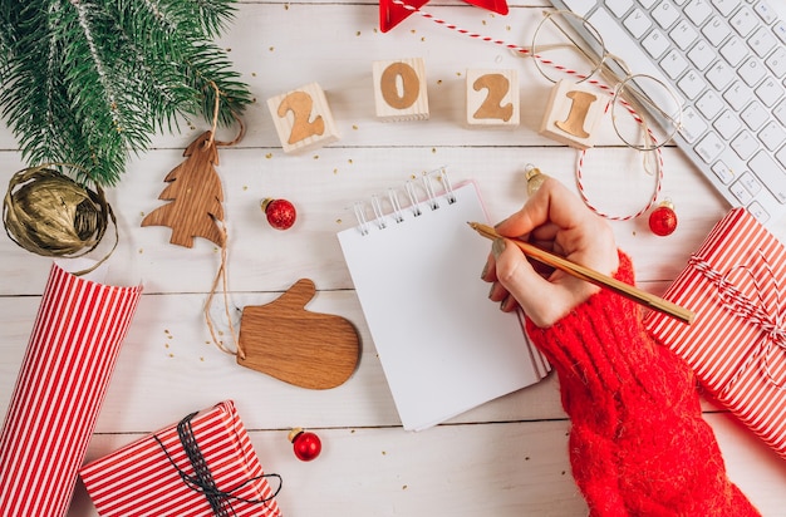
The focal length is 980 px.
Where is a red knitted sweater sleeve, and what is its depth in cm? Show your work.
Location: (633, 415)
Edge pixels: (578, 308), (688, 513)
Apparent span = sqrt((688 - 578)**2 + (513 - 308)**2) = 233 px
Physical span ~ 14.2 cm
Distance = focal length * physical span / apparent span = 980 * 14.2 / 233 = 59.7 cm
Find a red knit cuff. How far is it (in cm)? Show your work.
Location: (599, 339)
Edge pixels: (558, 373), (639, 308)
Apparent span = sqrt((639 - 558)**2 + (373 - 308)**2) = 104 px
Physical span ~ 6.3 cm
Distance = focal length * physical span / apparent span = 980 * 6.3 / 104 = 59.4 cm
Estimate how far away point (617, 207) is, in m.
0.650
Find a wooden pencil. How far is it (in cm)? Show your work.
Location: (592, 275)
Edge pixels: (468, 222), (692, 318)
Apparent span = sqrt((692 - 468)**2 + (318 - 222)**2) = 244 px
Physical span ~ 13.6 cm
Distance = focal length * physical span / apparent span = 980 * 13.6 / 244 = 54.6 cm
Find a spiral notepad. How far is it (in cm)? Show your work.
Location: (433, 303)
Edge pixels: (396, 190), (471, 408)
Apparent span = sqrt((471 - 396)**2 + (408 - 190)**2) = 231 px
Physical span ~ 15.2 cm
Distance = focal length * physical span / apparent span = 980 * 15.2 / 231 = 64.5 cm
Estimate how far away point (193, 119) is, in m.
0.648
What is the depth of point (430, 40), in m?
0.648
